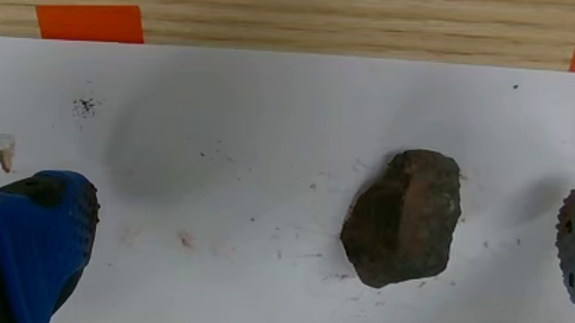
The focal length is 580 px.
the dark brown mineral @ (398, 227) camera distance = 11 cm.
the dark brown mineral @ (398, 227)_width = 2 cm.
